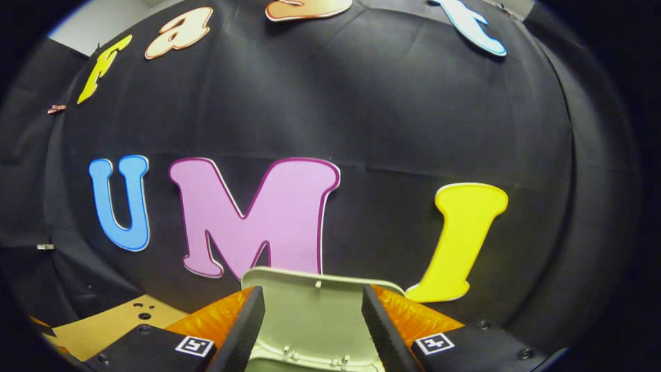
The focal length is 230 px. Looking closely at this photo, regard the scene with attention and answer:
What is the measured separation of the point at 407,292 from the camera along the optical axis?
38.6 cm

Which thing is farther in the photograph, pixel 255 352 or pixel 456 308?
pixel 456 308

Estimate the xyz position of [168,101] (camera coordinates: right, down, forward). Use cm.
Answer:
(-35.7, -22.1, 36.5)

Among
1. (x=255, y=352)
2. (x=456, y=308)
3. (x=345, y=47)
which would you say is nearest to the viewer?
(x=255, y=352)

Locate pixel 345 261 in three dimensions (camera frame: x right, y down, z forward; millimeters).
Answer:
(29, 155, 380)

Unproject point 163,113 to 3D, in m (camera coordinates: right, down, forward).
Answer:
(-0.369, -0.191, 0.369)

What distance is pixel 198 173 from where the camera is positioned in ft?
1.230

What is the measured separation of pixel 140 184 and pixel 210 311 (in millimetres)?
500

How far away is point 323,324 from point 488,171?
38.8 cm

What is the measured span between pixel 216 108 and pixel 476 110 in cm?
49.1

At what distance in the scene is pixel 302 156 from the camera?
0.361m

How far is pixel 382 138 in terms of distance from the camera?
0.348m

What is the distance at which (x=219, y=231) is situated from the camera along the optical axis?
38.9cm

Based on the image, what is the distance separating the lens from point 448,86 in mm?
326

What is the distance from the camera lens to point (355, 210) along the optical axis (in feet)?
1.199

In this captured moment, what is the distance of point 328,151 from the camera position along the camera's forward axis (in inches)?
14.08

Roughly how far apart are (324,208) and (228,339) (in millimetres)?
304

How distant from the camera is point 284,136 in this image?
36.1 centimetres

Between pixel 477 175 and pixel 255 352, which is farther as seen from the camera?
pixel 477 175

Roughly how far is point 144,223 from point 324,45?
615 mm

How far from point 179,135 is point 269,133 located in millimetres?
208

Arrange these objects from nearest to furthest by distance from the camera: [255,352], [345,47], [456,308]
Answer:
[255,352], [345,47], [456,308]
